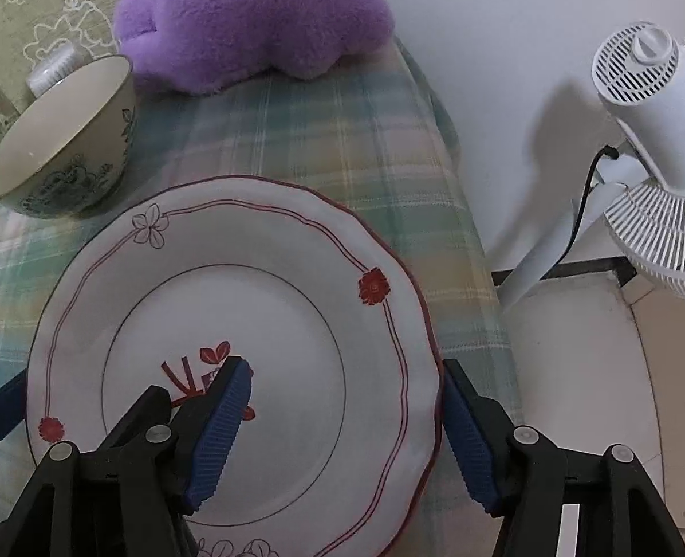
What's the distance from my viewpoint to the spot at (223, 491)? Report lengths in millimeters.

116 millimeters.

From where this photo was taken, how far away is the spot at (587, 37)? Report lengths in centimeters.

26.6 centimeters.

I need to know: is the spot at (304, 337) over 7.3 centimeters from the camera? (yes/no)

Yes.

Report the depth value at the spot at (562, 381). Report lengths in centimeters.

80.5 centimeters.

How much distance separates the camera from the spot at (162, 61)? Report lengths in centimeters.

20.1 centimeters.

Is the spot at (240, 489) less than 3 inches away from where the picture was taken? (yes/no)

No.

